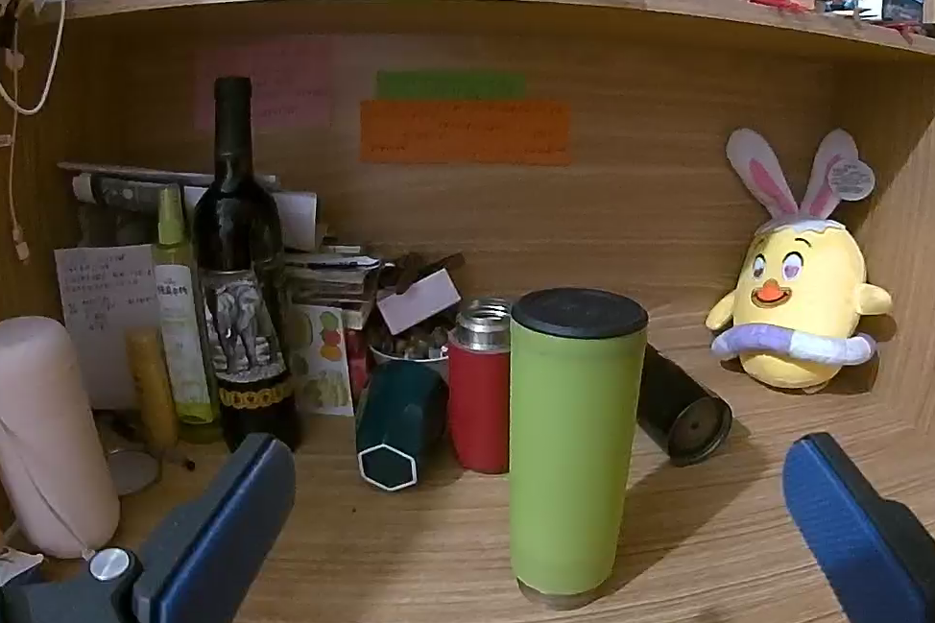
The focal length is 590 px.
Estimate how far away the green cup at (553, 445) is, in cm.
29.7
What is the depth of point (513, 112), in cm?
57.3
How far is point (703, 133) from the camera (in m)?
0.613
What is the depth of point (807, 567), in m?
0.327
